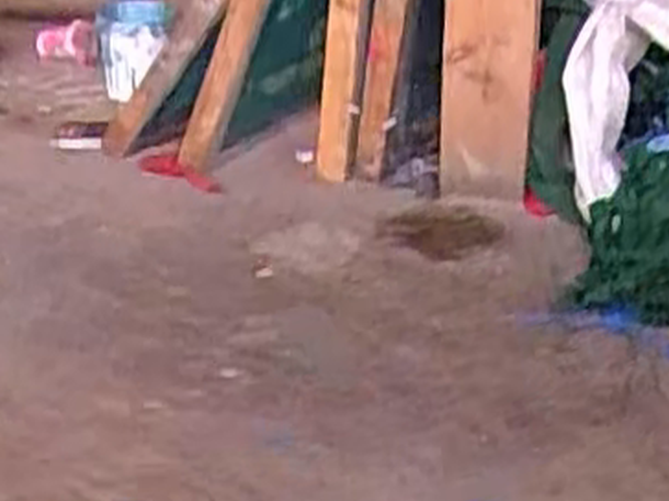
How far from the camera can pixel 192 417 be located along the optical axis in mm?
1032

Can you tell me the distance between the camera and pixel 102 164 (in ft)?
5.278

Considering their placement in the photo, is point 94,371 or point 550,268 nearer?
point 94,371

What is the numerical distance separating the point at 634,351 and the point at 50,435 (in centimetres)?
52.2

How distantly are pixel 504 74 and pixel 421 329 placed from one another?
16.81 inches

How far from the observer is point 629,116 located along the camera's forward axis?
1.270 m

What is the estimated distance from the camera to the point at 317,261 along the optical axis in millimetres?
1303

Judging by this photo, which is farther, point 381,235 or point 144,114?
point 144,114

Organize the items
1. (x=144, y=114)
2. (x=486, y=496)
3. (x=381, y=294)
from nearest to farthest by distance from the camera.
(x=486, y=496) → (x=381, y=294) → (x=144, y=114)

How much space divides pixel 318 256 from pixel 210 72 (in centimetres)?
36.6

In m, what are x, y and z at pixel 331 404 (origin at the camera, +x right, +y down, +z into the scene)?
(-0.003, 0.135, 1.077)

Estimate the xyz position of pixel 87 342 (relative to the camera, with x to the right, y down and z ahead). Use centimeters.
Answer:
(-23.4, 8.7, 115.0)

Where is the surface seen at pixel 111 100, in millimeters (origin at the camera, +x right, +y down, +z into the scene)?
(-345, -231, 1894)

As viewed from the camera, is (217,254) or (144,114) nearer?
(217,254)

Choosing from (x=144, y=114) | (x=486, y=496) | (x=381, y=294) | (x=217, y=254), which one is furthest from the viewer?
(x=144, y=114)

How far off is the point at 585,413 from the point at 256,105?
27.55 inches

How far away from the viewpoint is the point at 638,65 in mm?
1295

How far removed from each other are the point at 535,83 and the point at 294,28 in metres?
0.418

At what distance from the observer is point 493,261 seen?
129.9 centimetres

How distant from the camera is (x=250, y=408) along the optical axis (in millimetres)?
1066

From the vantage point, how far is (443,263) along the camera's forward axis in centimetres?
130.4

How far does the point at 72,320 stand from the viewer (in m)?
1.216

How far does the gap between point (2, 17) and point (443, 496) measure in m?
1.598
